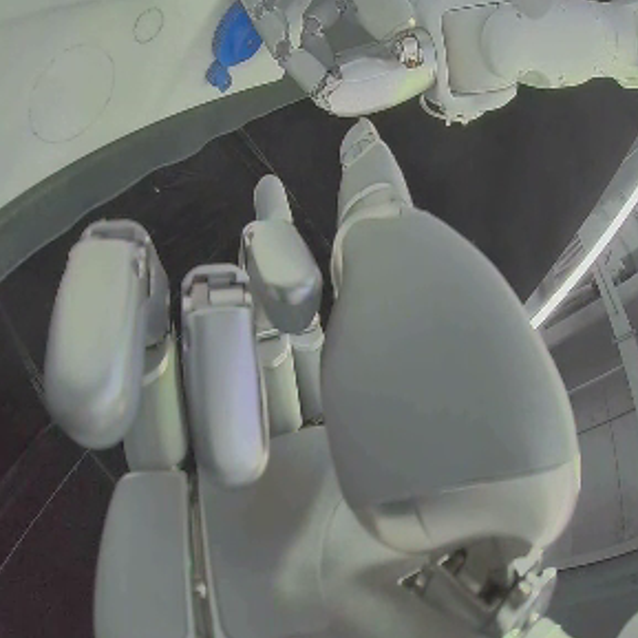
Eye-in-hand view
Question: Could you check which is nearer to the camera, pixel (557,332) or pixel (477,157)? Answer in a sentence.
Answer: Pixel (477,157) is nearer.

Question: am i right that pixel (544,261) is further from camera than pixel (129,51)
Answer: Yes

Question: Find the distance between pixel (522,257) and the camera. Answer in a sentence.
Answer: I'd say 931 millimetres.

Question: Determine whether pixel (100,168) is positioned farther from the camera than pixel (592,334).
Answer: No

